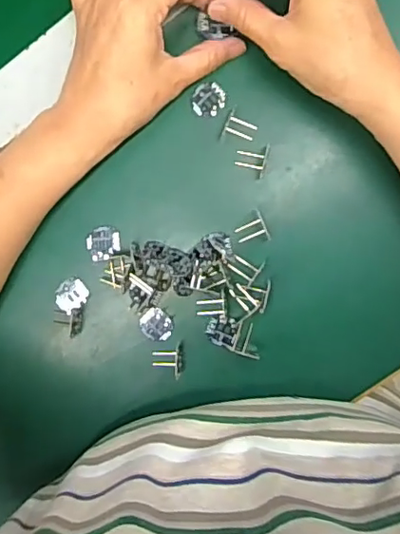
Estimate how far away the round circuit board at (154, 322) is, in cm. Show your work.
Endpoints: (138, 324), (173, 324)
Actual size ≈ 2.6 cm
Apparent size = 173 - 138 = 35 px
Focal length ≈ 550 px
Depth = focal length * actual size / apparent size = 550 * 2.6 / 35 = 40.9 cm
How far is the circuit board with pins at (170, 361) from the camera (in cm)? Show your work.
Endpoints: (178, 342), (178, 378)
Actual size ≈ 2.6 cm
Apparent size = 378 - 342 = 36 px
Depth = focal length * actual size / apparent size = 550 * 2.6 / 36 = 39.7 cm
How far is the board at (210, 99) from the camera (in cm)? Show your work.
Endpoints: (190, 99), (226, 99)
Actual size ≈ 2.5 cm
Apparent size = 226 - 190 = 36 px
Depth = focal length * actual size / apparent size = 550 * 2.5 / 36 = 38.2 cm
